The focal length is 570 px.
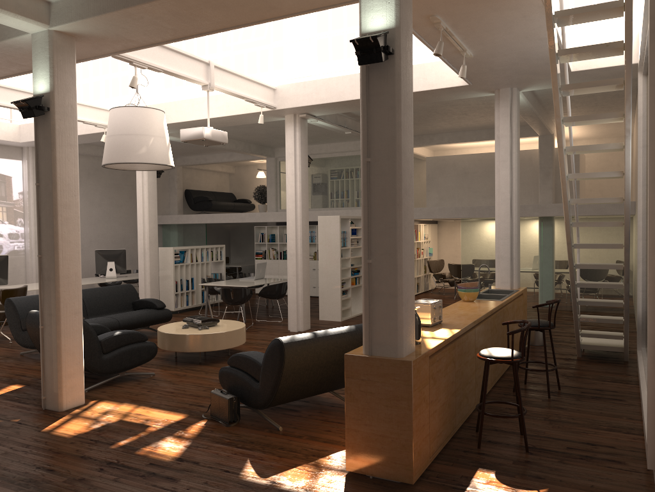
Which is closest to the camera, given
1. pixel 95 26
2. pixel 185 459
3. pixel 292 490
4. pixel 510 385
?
pixel 292 490

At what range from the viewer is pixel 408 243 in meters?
5.38

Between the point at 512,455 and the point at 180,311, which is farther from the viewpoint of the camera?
the point at 180,311

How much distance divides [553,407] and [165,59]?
7948 mm

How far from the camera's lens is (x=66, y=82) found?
297 inches

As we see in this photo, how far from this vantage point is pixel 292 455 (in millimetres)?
5955

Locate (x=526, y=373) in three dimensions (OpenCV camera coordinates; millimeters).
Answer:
(2966, 1896, 8470)

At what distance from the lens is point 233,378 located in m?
7.21

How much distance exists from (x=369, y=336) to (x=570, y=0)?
8676 millimetres

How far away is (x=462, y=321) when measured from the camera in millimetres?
7214

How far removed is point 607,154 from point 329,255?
36.4 feet

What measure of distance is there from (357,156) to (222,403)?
13623mm

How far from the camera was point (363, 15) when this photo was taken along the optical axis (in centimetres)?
530

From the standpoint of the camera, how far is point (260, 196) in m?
21.7

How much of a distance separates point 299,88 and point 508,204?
16.2 feet

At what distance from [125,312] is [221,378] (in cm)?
584

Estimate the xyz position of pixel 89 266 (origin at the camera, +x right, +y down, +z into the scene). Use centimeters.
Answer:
(-827, 72, 1973)

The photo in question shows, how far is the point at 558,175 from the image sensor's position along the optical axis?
16883 millimetres

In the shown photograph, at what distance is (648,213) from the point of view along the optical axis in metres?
5.11

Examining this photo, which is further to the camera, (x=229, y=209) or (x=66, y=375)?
(x=229, y=209)

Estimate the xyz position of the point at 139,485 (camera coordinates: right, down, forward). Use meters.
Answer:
(-1.76, 2.24, 5.30)

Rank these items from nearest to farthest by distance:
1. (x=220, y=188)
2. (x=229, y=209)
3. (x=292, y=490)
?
1. (x=292, y=490)
2. (x=229, y=209)
3. (x=220, y=188)

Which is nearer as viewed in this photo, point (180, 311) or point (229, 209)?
point (180, 311)
